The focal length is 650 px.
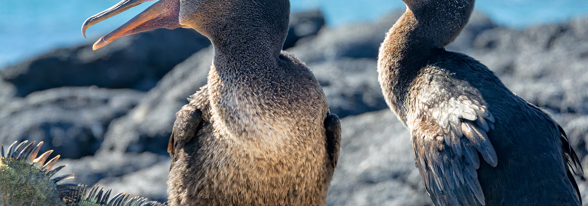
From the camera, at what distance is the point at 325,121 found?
4023 mm

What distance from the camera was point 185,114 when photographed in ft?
13.1

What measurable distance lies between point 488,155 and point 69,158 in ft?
19.7

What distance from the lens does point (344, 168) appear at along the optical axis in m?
6.53

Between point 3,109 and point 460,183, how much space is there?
7.44 m

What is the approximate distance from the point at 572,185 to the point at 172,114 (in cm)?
505

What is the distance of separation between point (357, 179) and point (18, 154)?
11.6ft

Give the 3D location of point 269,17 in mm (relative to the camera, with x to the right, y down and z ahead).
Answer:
(-144, -500, 3791)

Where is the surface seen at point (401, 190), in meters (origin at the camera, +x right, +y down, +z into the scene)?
(0.93, 0.76, 5.68)

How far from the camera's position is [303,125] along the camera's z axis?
370cm

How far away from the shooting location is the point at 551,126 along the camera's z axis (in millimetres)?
3445

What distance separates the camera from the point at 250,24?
372cm

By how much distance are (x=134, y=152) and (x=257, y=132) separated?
165 inches

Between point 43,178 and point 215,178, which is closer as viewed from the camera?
point 43,178

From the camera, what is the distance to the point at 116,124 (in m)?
8.22

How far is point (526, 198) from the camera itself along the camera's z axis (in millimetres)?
3147

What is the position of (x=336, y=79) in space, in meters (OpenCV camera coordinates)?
(0.52, -0.29, 8.06)

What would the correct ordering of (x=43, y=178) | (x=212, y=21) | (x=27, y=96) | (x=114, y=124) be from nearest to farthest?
1. (x=43, y=178)
2. (x=212, y=21)
3. (x=114, y=124)
4. (x=27, y=96)

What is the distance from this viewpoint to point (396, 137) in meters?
6.45

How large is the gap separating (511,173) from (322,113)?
1.18 metres

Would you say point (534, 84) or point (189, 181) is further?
point (534, 84)

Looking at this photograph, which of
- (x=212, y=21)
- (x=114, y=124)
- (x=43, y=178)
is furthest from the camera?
(x=114, y=124)

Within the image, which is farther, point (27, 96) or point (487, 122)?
point (27, 96)
